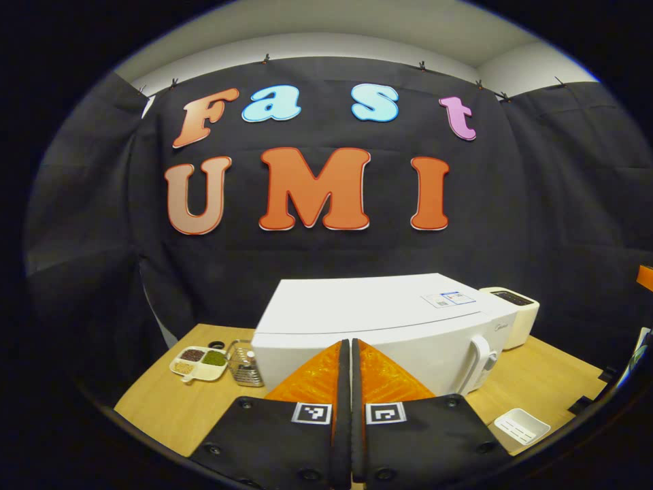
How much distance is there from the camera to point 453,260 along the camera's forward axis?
715 mm

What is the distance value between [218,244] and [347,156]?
0.547 meters

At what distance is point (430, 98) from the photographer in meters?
0.644

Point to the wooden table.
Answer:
(169,408)

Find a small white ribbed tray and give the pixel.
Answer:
(522, 426)

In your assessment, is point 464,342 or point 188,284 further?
point 188,284

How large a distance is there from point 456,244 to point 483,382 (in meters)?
0.578

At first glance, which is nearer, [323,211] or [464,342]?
[464,342]

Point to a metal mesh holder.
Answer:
(243, 363)

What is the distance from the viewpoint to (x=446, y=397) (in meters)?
0.061

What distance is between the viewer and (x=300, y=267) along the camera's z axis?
70.2 centimetres

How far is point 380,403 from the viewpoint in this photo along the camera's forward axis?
0.073 m

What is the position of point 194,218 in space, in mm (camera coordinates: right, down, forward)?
(-486, -112, 688)

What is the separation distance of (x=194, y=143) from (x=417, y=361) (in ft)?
3.238

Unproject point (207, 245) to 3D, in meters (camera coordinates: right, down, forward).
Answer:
(-0.430, 0.000, 0.700)

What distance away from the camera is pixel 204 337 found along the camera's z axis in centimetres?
58.2

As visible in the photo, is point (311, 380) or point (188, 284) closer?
point (311, 380)

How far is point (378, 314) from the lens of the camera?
0.288 meters

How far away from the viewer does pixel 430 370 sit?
0.230 metres

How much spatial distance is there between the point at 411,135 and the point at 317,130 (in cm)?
33.6

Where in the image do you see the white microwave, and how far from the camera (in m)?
(379,316), 0.278 m
